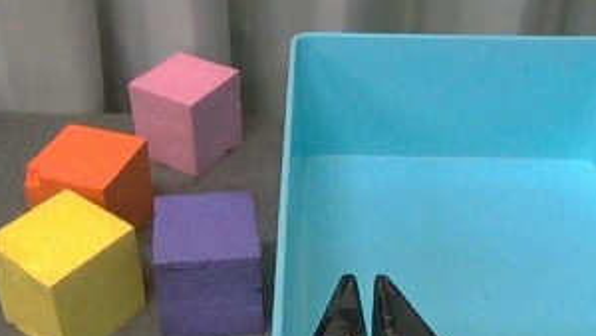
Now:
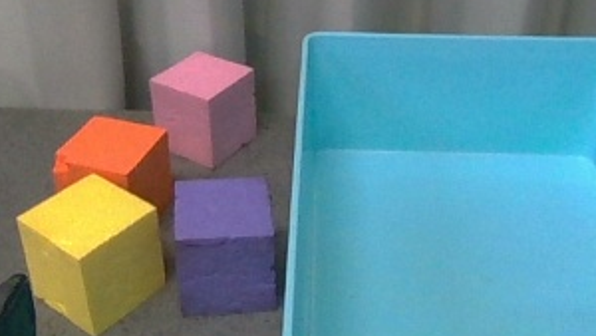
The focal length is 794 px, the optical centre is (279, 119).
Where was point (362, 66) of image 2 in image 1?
[353, 68]
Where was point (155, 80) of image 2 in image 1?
[135, 84]
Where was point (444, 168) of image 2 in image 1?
[440, 174]
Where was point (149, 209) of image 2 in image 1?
[127, 229]
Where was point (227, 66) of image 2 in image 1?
[211, 68]
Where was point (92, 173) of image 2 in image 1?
[65, 189]
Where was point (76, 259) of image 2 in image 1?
[47, 286]
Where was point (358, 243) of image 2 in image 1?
[351, 259]
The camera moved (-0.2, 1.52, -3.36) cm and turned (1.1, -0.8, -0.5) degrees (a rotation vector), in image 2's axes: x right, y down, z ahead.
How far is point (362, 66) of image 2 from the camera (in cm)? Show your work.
Match in image 1: (353, 68)
Lens distortion: small
Without the rotation = (353, 68) rotated by (-1.1, 0.8, 0.5) degrees = (364, 84)
Disparity in y = 84 - 66 = 18 px
Pixels from centre = 84 - 119 = -35 px
Depth = (focal length * move down - pixels from centre * move ahead) / disparity = (794 * 1.52 - (-35) * (-3.36)) / 18 = (1206.88 - 117.6) / 18 = 1089.28 / 18 = 60.5 cm
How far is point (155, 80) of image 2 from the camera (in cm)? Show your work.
Match in image 1: (135, 84)
Lens distortion: small
Without the rotation = (135, 84) rotated by (-1.1, 0.8, 0.5) degrees = (147, 98)
Disparity in y = 98 - 80 = 18 px
Pixels from centre = 98 - 119 = -21 px
Depth = (focal length * move down - pixels from centre * move ahead) / disparity = (794 * 1.52 - (-21) * (-3.36)) / 18 = (1206.88 - 70.56) / 18 = 1136.32 / 18 = 63.1 cm
